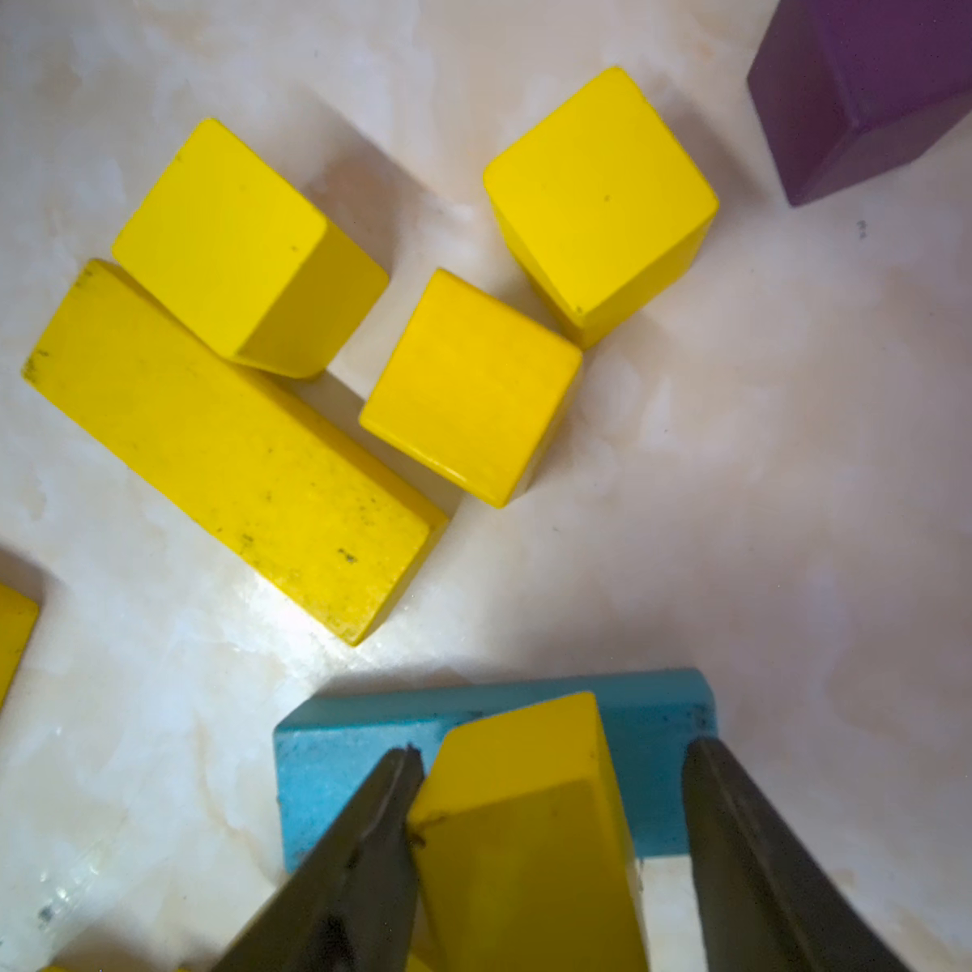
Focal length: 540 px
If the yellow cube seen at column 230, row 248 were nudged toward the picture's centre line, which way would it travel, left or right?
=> right
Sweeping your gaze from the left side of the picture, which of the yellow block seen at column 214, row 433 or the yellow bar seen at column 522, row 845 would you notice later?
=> the yellow bar
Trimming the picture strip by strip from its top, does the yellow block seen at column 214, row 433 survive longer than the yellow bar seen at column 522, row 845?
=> no
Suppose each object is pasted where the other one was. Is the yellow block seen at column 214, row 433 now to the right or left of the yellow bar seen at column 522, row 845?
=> right
